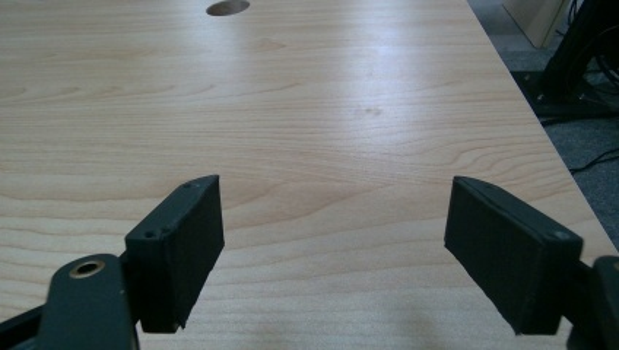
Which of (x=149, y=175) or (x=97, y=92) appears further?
(x=97, y=92)

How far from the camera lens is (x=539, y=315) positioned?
2.61 inches

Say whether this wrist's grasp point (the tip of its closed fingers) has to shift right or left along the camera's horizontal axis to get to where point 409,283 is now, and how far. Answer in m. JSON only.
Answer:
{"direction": "right", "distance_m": 0.032}

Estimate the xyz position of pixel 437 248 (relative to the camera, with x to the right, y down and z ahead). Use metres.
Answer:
(0.056, 0.032, 0.138)

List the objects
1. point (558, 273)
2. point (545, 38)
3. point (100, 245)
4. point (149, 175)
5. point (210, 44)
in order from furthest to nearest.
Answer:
point (545, 38) > point (210, 44) > point (149, 175) > point (100, 245) > point (558, 273)

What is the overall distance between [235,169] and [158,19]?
26.9cm

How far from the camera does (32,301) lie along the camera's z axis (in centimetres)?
13.7

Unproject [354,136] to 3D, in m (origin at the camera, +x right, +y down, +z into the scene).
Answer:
(0.027, -0.023, 0.192)

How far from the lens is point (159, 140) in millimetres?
204

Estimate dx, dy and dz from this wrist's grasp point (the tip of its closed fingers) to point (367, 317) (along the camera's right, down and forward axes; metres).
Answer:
(0.014, 0.048, 0.009)

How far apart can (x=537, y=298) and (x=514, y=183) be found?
110 mm

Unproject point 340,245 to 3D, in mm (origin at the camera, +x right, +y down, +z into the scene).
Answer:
(14, 32, 143)

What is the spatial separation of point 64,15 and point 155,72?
235 mm

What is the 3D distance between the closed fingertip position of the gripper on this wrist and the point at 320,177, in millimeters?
60

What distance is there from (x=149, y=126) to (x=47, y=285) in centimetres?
11.1

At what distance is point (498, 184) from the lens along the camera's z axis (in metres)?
0.159

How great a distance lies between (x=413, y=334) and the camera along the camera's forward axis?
116mm

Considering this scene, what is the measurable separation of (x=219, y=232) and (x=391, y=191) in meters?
0.095

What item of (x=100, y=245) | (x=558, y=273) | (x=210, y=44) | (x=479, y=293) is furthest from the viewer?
(x=210, y=44)

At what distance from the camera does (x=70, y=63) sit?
294mm

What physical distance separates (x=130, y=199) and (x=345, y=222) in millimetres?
117

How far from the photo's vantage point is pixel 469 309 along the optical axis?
0.394 ft

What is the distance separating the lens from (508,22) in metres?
1.703

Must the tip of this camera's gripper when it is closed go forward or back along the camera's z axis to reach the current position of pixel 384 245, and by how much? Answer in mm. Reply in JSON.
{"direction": "forward", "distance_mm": 29}

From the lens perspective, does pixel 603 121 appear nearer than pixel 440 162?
No

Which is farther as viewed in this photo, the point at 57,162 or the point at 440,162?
the point at 57,162

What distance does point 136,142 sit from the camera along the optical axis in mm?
206
